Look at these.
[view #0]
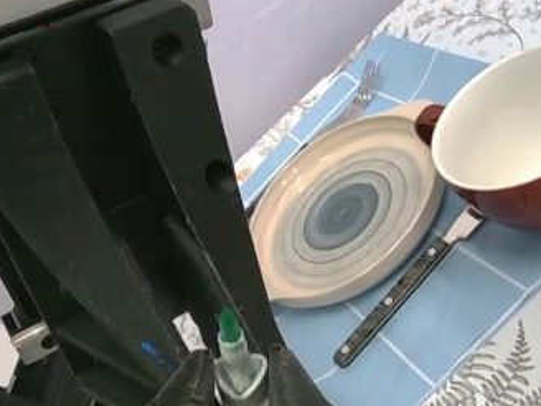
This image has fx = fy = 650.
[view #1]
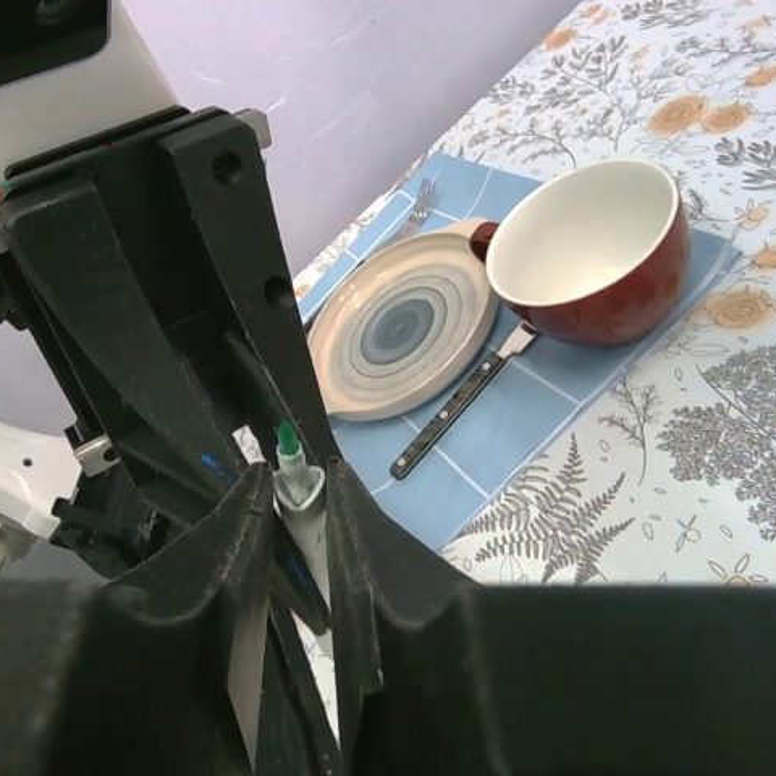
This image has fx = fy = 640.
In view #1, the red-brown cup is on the right.
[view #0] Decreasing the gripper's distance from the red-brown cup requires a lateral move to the right.
